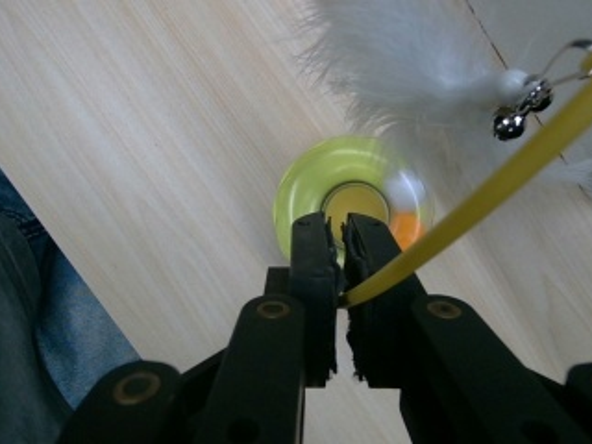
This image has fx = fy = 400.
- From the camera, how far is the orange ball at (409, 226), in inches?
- 8.5 in
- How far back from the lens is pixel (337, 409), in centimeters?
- 27.7 cm
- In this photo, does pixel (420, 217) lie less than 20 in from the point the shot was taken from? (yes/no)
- Yes
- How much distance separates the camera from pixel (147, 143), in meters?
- 0.266 m
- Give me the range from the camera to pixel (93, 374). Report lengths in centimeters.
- 32.1 cm
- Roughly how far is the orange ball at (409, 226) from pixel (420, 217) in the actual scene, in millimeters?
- 9 mm
